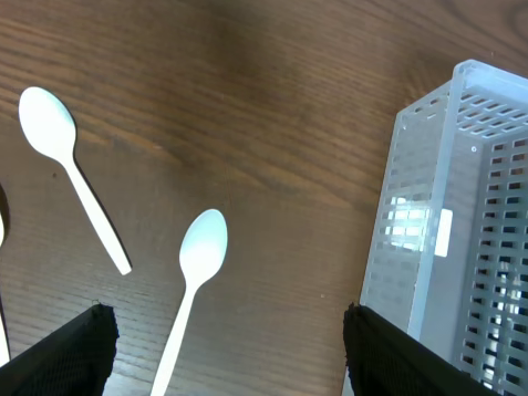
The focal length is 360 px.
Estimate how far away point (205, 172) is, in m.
0.311
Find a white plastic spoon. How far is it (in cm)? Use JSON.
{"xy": [44, 117], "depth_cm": 28.7}
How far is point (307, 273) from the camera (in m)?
0.321
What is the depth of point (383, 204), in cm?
33.0
